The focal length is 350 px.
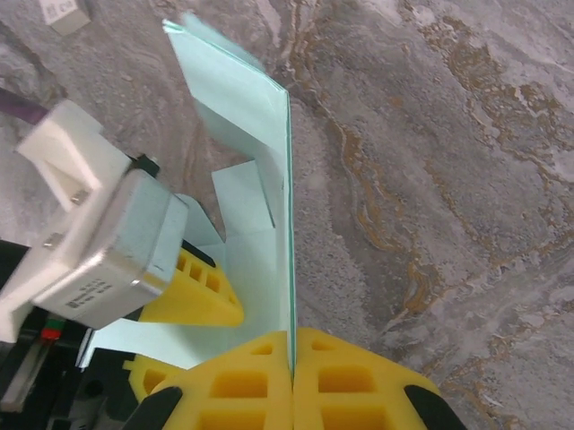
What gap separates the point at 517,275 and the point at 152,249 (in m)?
0.195

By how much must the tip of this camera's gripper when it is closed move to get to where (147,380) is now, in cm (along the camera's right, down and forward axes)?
(-6.0, 3.3, 5.2)

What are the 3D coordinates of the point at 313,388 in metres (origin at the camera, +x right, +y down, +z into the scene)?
(0.005, 0.032, 0.064)

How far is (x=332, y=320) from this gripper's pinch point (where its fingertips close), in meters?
0.127

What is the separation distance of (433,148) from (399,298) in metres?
0.096

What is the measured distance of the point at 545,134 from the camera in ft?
0.682

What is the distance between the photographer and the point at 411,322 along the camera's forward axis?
0.673ft

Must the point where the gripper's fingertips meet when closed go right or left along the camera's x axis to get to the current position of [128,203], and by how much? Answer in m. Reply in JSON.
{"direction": "left", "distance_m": 0.052}

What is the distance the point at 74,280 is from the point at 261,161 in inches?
5.95

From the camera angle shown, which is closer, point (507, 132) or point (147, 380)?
point (147, 380)

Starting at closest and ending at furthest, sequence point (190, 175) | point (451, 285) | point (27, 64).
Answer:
1. point (451, 285)
2. point (190, 175)
3. point (27, 64)

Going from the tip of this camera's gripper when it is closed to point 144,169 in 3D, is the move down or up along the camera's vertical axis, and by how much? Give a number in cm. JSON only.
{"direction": "up", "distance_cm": 5.2}

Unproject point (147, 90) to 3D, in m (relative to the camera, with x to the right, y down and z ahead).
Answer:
(-0.111, -0.099, 0.274)

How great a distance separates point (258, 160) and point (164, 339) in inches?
5.37

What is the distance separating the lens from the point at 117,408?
0.432 feet

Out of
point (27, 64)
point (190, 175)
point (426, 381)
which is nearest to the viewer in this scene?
point (426, 381)

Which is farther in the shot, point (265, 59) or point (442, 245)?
point (265, 59)

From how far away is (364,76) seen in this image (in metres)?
0.239

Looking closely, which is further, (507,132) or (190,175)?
(190,175)

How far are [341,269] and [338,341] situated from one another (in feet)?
0.453

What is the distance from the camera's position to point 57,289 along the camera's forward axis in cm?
11.2

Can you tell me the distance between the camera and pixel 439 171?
21.7cm

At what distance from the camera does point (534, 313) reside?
193 millimetres

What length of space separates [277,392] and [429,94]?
21.9 centimetres

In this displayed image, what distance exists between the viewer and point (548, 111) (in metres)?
0.210

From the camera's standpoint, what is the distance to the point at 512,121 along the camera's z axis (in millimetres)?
213

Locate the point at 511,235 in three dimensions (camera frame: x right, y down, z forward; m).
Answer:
(0.130, 0.012, 0.202)
